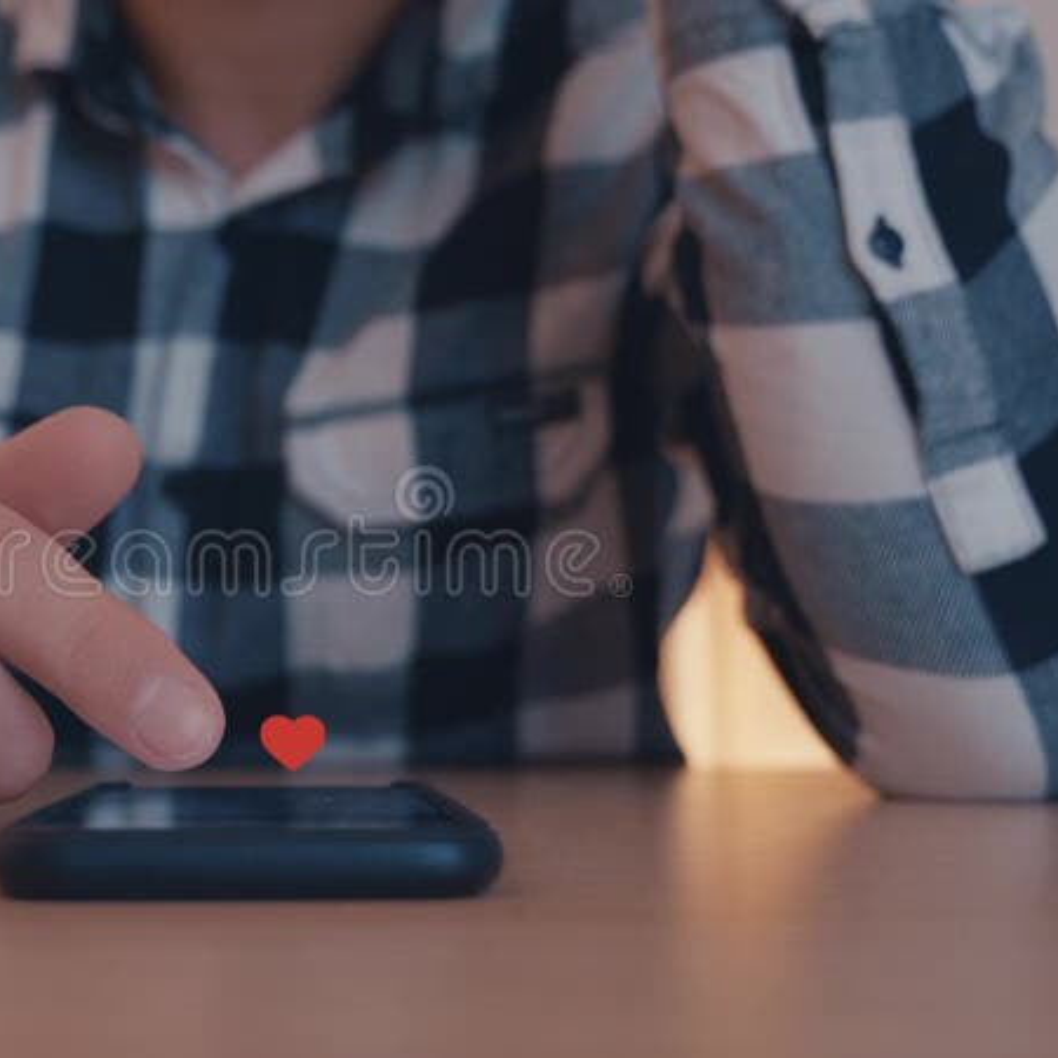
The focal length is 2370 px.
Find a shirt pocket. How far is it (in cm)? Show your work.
Location: (450, 454)
Opposite edges: (288, 476), (605, 436)
Span in pixels = √((605 − 288)² + (476 − 436)²) = 320 px
Real span ≈ 10.1 cm
Depth = focal length × real span / span in pixels = 2370 × 10.1 / 320 = 74.8 cm
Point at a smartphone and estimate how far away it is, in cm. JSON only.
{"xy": [245, 845], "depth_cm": 36.6}
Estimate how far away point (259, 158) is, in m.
0.787
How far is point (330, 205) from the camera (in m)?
0.766
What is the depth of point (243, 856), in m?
0.366
